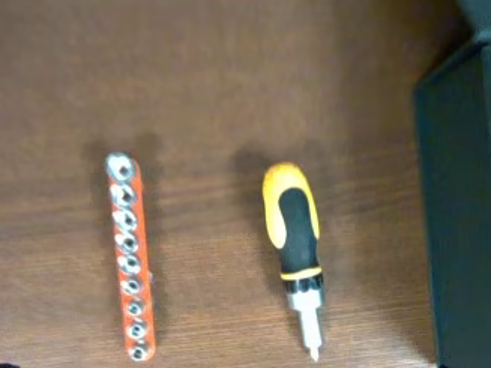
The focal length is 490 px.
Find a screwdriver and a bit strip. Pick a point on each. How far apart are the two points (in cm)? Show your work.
Screwdriver: at (293, 251), depth ≈ 28.0 cm
Bit strip: at (131, 257), depth ≈ 28.3 cm
Offset in the image plane ≈ 9.4 cm
Depth offset = 28.3 - 28.0 = 0.3 cm
Straight-line distance = √(offset in the image plane² + depth offset²) = √(9.4² + 0.3²) = 9.4 cm
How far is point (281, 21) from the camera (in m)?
0.31
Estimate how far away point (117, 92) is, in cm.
30.4
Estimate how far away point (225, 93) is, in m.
0.31
